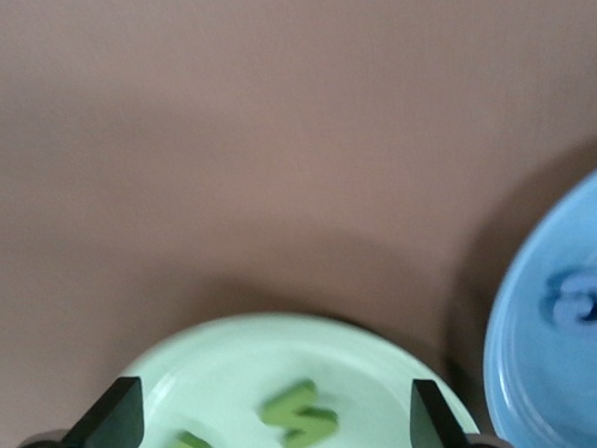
Which is the far one, the surface at (510, 73) or the surface at (120, 379)? I think the surface at (510, 73).
How much distance separates the camera from the surface at (471, 340)? It's about 22.6 centimeters away.
Could you work out the distance between the surface at (79, 285) and the surface at (223, 191)? Around 9.1 centimeters.
Please report the distance between the lens and the surface at (321, 76). Approximately 20.4 centimeters.
How far into the scene is the surface at (79, 285), counting from the camera? 23.7 centimeters or so.
How far is the surface at (223, 191) from me, looking through this camera? Around 22.0 centimeters.
